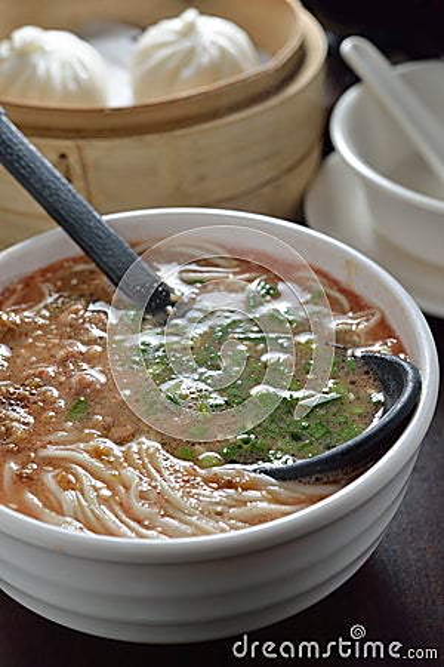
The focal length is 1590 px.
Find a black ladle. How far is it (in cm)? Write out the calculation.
Location: (370, 437)
Edges: (293, 479), (418, 371)
Size in pixels = √((418 - 293)² + (479 - 371)²) = 165 px
Actual size ≈ 6.8 cm
Depth = focal length × actual size / size in pixels = 1590 × 6.8 / 165 = 65.5 cm
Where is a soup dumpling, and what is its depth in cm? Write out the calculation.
Location: (188, 55)
Edges: (132, 70), (249, 37)
Size in pixels = √((249 - 132)² + (70 - 37)²) = 122 px
Actual size ≈ 6.8 cm
Depth = focal length × actual size / size in pixels = 1590 × 6.8 / 122 = 88.6 cm
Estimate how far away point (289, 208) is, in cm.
92.3
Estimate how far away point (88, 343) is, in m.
0.72
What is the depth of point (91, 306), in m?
0.75
